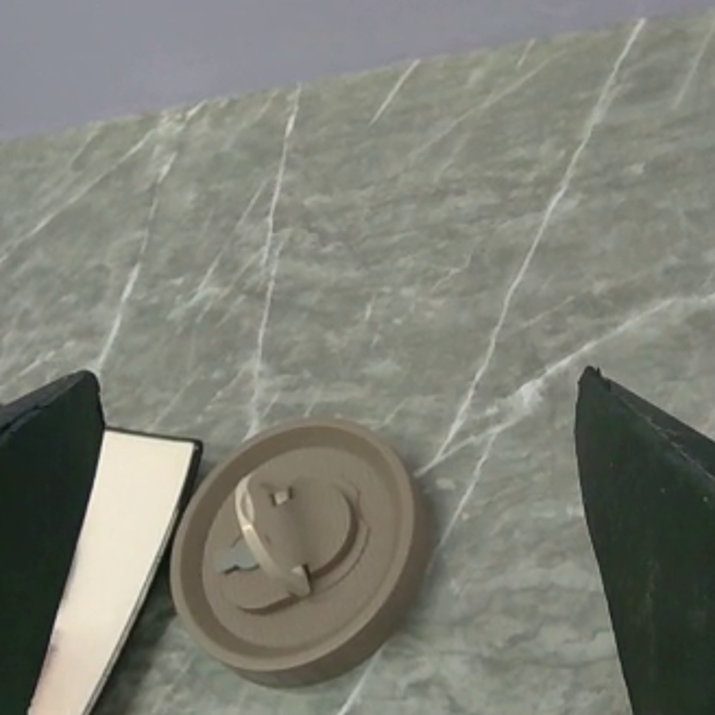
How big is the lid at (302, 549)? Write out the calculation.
Real size ≈ 11.0 cm
Edge pixels: (217, 656), (386, 445)
Size in the image = √((386 - 217)² + (656 - 445)²) = 270 px
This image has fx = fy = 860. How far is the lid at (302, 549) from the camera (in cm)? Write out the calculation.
Distance = focal length · real size / size in the image = 860 · 11.0 / 270 = 35.0 cm
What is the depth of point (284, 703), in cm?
34.0
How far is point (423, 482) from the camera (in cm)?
38.0
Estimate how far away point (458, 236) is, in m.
0.467
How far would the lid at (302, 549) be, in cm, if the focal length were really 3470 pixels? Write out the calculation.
Distance = focal length · real size / size in the image = 3470 · 11.0 / 270 = 141.4 cm
